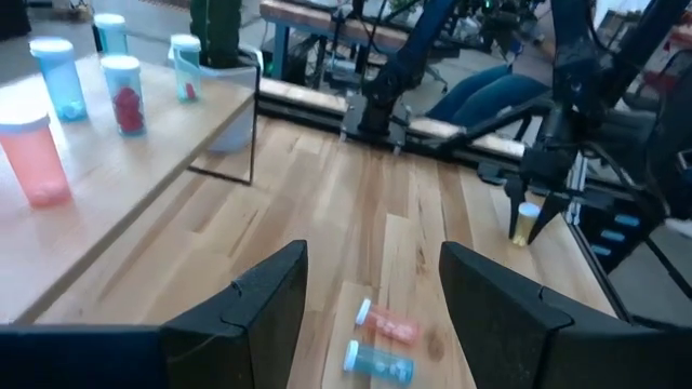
(1) Which is closer to the robot gripper's fingertips: the pink bottle at (27, 144), or the blue bottle at (51, 49)?
Solution: pink bottle
(2) Would carrying the white cap at (351, 350) to the pink bottle at (27, 144) move it farther from the camera or closer to the camera?
Solution: closer
(3) In the photo, is the blue bottle at (51, 49) right or left of the white cap at (351, 350)?
Solution: left
(4) Image-space vertical direction of the pink bottle at (27, 144) relative to the white cap at (351, 350): up or down?
Solution: up
